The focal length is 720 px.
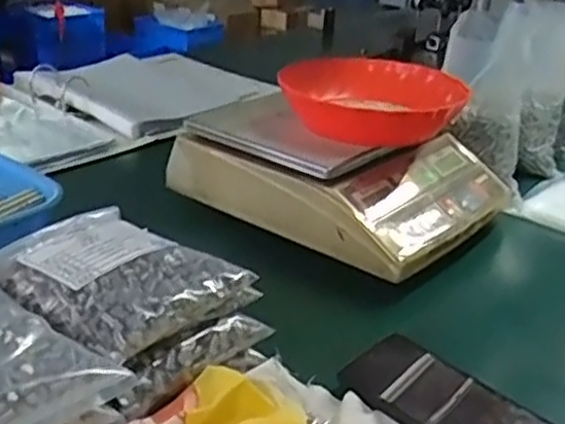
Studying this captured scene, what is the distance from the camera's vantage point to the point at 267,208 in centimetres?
76.4

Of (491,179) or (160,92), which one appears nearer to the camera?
(491,179)

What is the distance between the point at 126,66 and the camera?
4.479 feet

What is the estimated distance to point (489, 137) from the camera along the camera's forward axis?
0.907m

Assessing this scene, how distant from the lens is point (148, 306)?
19.33 inches

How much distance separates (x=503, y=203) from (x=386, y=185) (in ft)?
0.603

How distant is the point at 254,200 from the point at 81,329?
1.074ft

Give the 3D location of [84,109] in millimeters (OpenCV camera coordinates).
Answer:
(-300, -155, 1100)

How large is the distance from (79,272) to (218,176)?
31.3cm

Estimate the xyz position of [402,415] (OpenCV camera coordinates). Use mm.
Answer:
(87, 147, 520)

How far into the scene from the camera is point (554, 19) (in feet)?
3.146

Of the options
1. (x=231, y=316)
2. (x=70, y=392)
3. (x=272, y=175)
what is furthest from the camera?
(x=272, y=175)

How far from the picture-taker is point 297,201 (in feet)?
2.396

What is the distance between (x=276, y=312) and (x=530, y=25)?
24.12 inches

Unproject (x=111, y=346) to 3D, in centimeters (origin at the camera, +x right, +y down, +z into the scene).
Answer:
(-10.9, 8.6, 46.4)

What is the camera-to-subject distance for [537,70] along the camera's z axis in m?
0.977

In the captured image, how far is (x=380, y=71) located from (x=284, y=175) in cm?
23.6

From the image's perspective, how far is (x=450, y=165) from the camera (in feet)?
2.786

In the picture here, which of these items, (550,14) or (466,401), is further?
(550,14)

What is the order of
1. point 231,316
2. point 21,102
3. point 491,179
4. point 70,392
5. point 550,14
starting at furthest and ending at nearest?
point 21,102 > point 550,14 > point 491,179 > point 231,316 > point 70,392

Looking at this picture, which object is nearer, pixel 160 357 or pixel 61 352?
pixel 61 352

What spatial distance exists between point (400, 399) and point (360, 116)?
0.315m

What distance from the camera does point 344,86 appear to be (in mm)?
909
